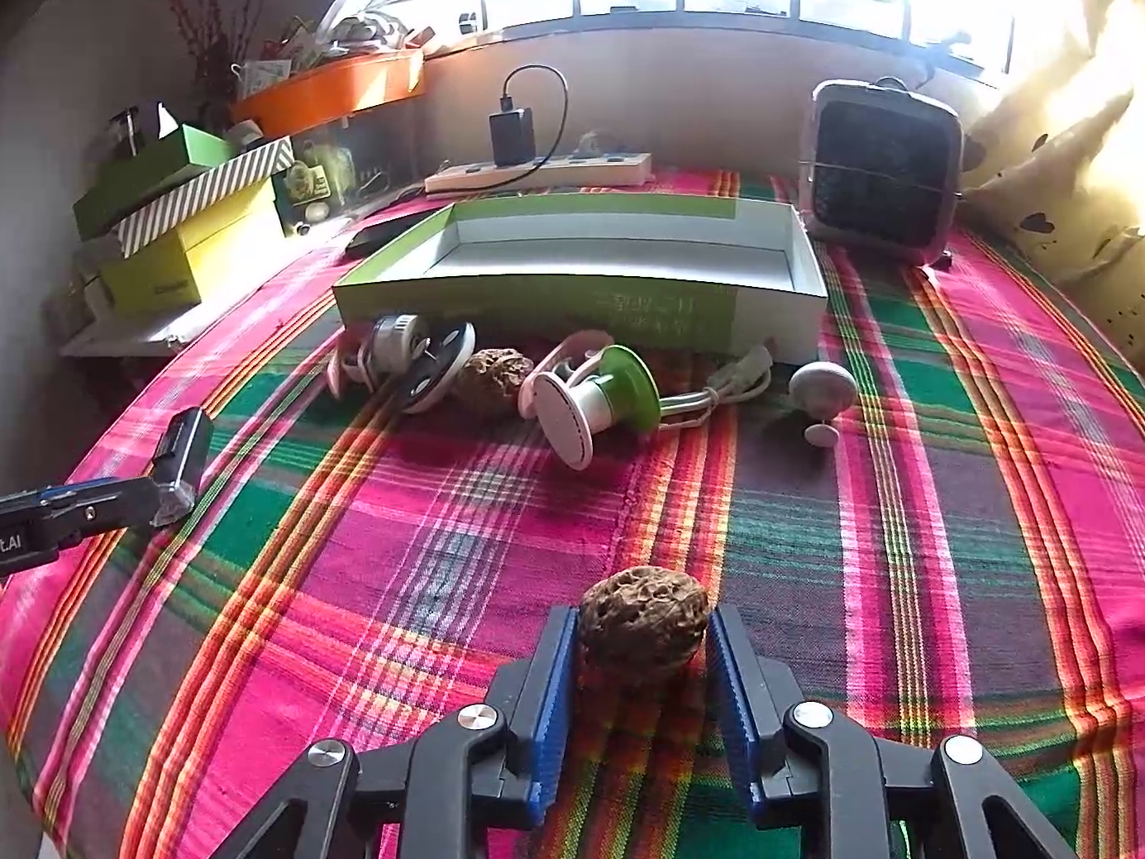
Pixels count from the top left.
Which way should a wrist camera swing, left or right, to re-center its view from the green-and-white spool to the white knob?
Answer: right
Is the horizontal gap from the white knob to the left edge bigger than half the image width?
Answer: yes
If fog creeps into the image from the bottom edge, which of the green-and-white spool or the wrinkled brown walnut is swallowed first?
Answer: the wrinkled brown walnut
Which of the green-and-white spool or the wrinkled brown walnut could the wrist camera touch with a shorter straight move?
Answer: the wrinkled brown walnut
